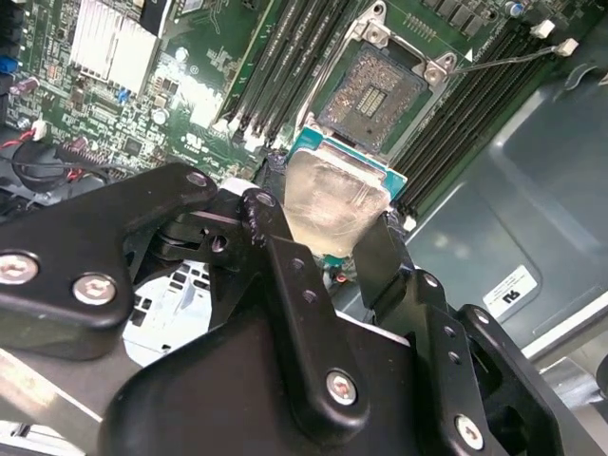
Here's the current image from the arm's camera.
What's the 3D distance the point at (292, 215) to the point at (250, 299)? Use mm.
64
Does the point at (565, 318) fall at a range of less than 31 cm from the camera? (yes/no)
Yes.
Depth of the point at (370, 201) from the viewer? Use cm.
14.5
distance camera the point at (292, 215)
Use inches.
5.9
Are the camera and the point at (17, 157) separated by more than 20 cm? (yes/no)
Yes.
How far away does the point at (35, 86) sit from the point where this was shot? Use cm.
24.9
